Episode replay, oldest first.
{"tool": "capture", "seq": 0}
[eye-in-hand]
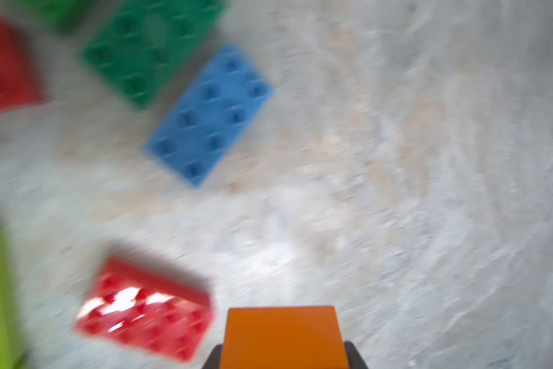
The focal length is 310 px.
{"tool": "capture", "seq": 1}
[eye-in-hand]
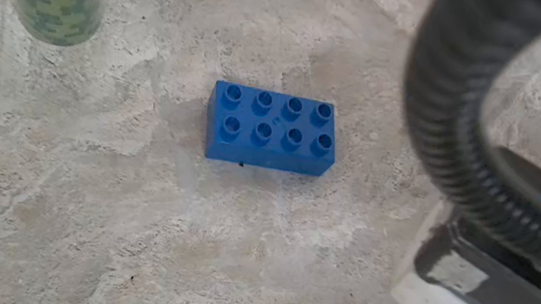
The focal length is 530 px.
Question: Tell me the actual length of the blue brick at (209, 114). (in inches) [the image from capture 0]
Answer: 2.5 inches, roughly.

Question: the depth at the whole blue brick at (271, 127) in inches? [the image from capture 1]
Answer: Looks like 9.9 inches.

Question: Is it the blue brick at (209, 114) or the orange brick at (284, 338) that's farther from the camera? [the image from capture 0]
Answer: Looks like the blue brick.

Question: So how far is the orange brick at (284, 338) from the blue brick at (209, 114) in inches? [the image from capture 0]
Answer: About 4.1 inches, straight-line.

